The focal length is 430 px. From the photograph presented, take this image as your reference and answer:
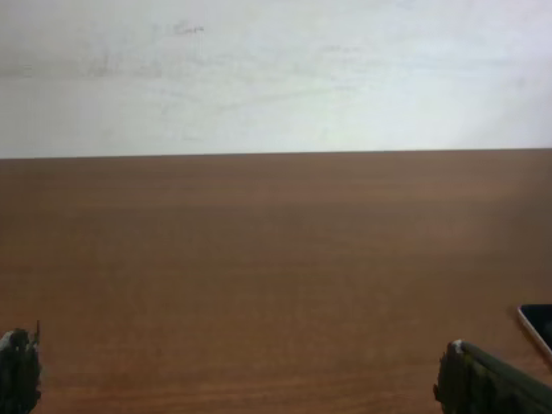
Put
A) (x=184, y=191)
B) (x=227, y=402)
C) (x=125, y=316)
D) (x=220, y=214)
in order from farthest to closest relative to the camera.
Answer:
1. (x=184, y=191)
2. (x=220, y=214)
3. (x=125, y=316)
4. (x=227, y=402)

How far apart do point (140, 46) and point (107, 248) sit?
10.98 inches

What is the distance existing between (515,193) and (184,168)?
42.0 centimetres

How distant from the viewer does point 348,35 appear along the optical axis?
22.26 inches

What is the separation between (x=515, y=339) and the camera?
33.3 centimetres

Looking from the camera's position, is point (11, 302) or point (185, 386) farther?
point (11, 302)

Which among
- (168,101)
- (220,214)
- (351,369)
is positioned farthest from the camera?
(168,101)

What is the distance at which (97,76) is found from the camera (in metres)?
0.557

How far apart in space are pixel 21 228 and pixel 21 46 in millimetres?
250

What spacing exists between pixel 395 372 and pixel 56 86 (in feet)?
1.752

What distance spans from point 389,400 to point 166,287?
19.9 cm

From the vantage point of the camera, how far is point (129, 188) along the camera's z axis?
53.1cm

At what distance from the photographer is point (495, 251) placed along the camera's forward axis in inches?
17.02

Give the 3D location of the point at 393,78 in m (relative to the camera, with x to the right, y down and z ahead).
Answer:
(0.160, -0.175, 0.598)

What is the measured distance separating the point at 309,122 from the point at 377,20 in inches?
6.17

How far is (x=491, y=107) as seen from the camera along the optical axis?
0.631 m

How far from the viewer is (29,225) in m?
0.453

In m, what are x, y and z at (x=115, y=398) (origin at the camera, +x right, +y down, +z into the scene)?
(-0.105, 0.126, 0.274)

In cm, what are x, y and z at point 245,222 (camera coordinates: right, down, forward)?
(-3.4, 1.7, 46.9)

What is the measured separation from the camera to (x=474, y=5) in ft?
1.844

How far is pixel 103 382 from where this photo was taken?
28.5cm

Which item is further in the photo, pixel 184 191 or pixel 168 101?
pixel 168 101

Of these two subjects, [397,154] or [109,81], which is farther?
[397,154]
